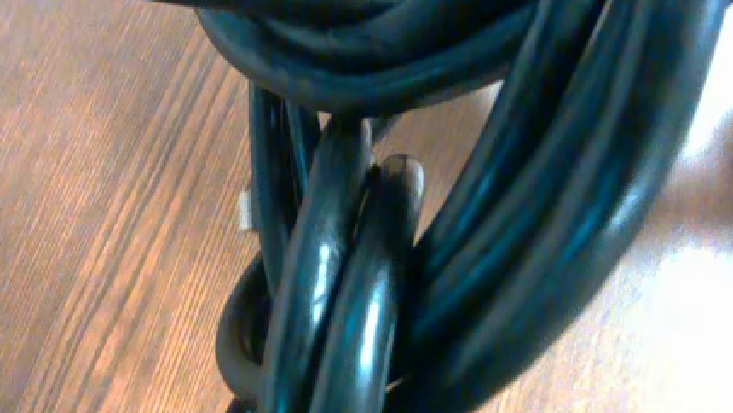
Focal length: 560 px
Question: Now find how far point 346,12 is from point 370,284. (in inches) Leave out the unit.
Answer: 1.6

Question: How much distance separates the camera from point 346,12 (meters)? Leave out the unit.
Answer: 0.080

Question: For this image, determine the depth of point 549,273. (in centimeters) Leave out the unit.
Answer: 6.3

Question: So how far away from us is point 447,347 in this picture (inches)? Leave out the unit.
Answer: 2.7

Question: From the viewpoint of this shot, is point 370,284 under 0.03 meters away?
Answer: No

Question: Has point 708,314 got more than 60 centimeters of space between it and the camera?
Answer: No

